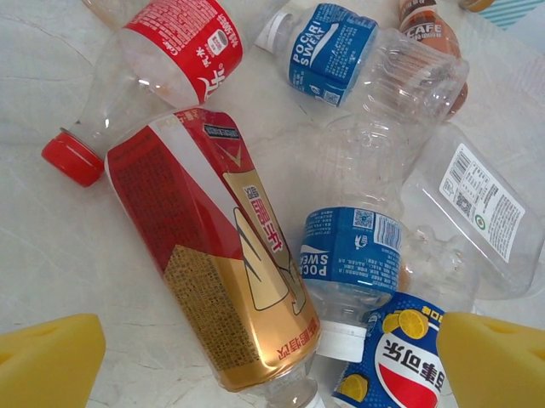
Question: closer one? the red-labelled bottle at pixel (183,42) / the brown bottle at pixel (430,25)
Answer: red-labelled bottle

Question: dist the Pepsi bottle at pixel (400,356) to the red cap at pixel (71,157)? In inches, please. Just the number.
Answer: 8.4

Question: Quick check: width of the red cap? In inches, please. Just the number.
Answer: 0.7

